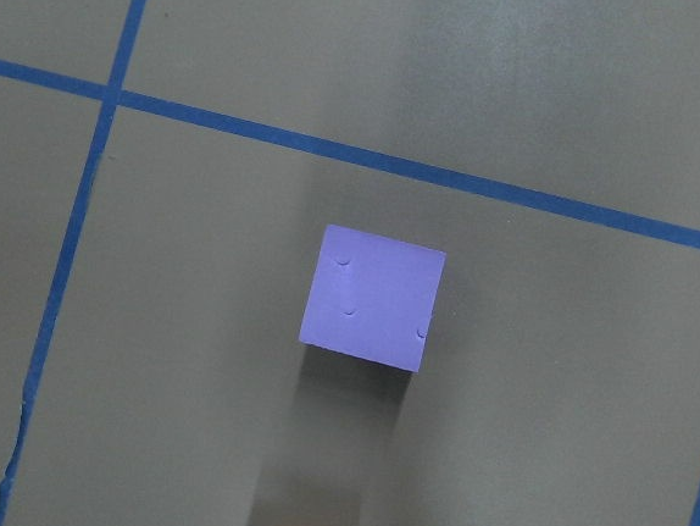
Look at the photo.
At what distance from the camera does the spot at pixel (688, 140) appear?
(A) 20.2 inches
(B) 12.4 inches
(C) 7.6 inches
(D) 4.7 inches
(B) 12.4 inches
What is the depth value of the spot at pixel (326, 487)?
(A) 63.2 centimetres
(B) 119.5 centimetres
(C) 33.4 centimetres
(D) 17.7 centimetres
(C) 33.4 centimetres
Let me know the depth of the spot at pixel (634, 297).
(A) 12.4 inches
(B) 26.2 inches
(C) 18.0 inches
(A) 12.4 inches
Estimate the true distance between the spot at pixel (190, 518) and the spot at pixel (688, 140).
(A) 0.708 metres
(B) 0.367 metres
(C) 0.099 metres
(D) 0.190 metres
(B) 0.367 metres
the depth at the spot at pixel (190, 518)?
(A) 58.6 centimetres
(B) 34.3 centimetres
(B) 34.3 centimetres
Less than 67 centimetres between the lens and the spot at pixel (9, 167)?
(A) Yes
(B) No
(A) Yes
